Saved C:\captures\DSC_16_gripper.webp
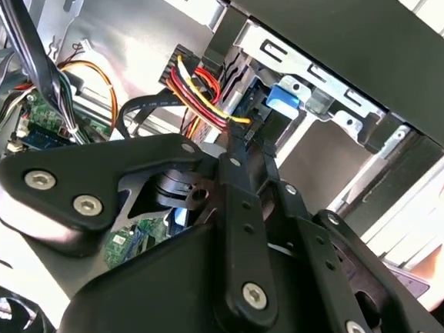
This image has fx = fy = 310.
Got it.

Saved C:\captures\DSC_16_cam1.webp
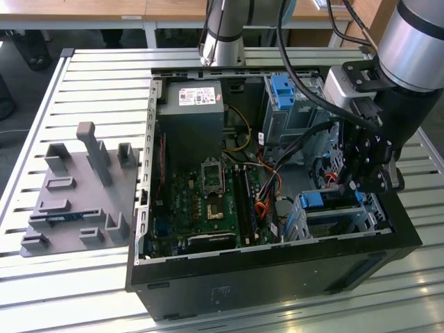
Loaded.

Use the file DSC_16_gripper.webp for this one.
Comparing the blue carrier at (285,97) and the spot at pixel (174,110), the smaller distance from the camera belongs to the blue carrier at (285,97).
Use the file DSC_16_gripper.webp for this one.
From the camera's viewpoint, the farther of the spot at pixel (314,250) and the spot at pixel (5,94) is the spot at pixel (5,94).
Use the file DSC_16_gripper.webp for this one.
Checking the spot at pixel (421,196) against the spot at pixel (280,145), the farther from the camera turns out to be the spot at pixel (421,196).
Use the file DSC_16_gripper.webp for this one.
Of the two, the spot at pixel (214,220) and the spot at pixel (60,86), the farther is the spot at pixel (60,86).
